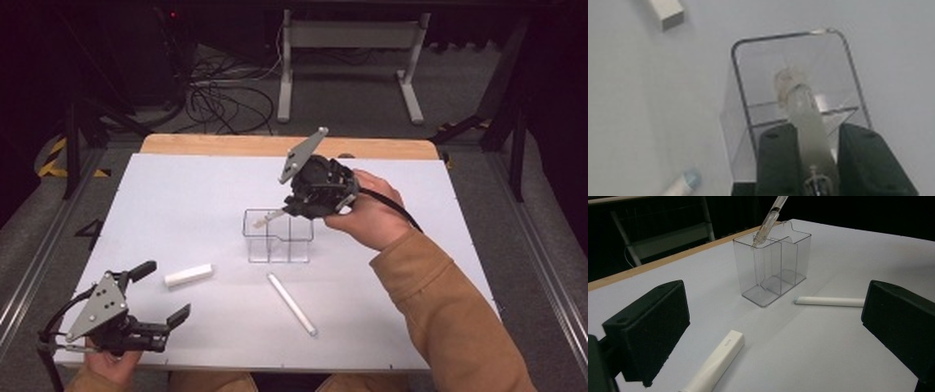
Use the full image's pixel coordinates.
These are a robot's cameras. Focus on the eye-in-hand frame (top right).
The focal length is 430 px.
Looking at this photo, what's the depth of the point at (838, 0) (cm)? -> I'd say 35.8 cm.
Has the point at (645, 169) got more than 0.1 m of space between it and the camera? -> yes
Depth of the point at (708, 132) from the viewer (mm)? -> The depth is 299 mm.
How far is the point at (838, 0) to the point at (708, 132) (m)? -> Close to 0.156 m.
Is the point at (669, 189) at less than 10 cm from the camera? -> no
